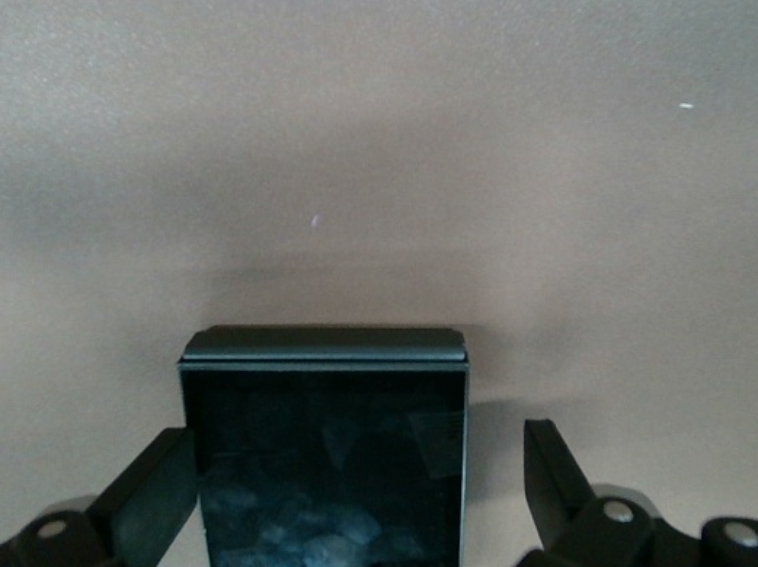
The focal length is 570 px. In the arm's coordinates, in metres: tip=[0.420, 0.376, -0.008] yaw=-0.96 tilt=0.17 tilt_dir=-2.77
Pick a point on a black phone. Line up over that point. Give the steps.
Black phone: at (328, 444)
Going straight down, the gripper lands at: (359, 432)
Offset right in the picture: about -0.006 m
Offset up in the picture: about 0.011 m (as if seen from straight overhead; perspective puts the point's pixel below the landing spot)
Picture right, in the arm's axes = (cos(yaw), sin(yaw)) = (cos(-0.96), sin(-0.96)) = (0.574, -0.819)
Picture up, in the arm's axes = (-sin(yaw), cos(yaw)) = (0.819, 0.574)
Move = offset right * picture right + offset up * picture up = -0.006 * (0.574, -0.819) + 0.011 * (0.819, 0.574) = (0.006, 0.011) m
New position = tip + move = (0.420, 0.376) + (0.006, 0.011) = (0.426, 0.387) m
Length of the move = sqrt(0.006^2 + 0.011^2) = 0.013 m
Lined up before moving (within 0.02 m)? 0.013 < 0.02, so yes
